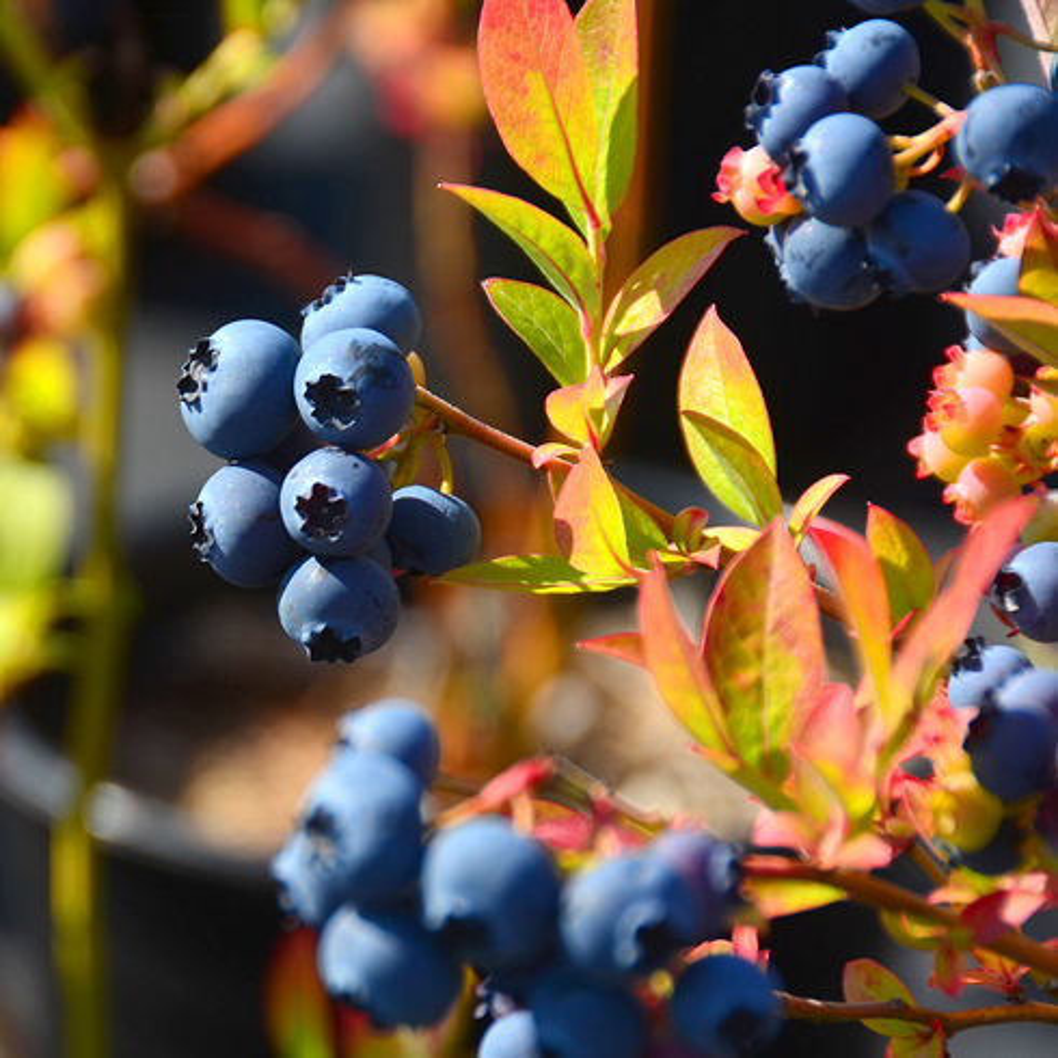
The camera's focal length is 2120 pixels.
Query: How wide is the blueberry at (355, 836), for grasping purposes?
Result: About 13 millimeters
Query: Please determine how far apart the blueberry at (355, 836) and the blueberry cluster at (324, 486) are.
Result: About 52 millimeters
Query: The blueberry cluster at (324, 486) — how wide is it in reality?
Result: About 31 millimeters
